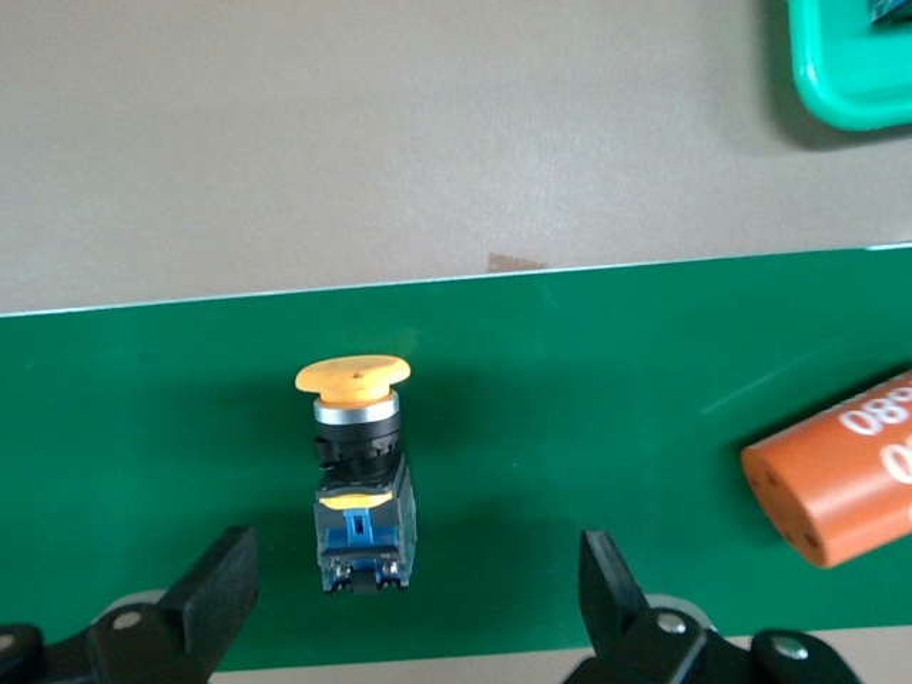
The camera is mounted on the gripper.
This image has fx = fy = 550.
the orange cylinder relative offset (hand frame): 13.3 centimeters to the right, 1.4 centimeters up, 1.6 centimeters forward
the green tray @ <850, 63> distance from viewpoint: 25.9 centimeters
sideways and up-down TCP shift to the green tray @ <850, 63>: 19.7 centimeters to the right, 18.0 centimeters up
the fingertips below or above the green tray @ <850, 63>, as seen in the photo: below
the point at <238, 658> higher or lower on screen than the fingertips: lower
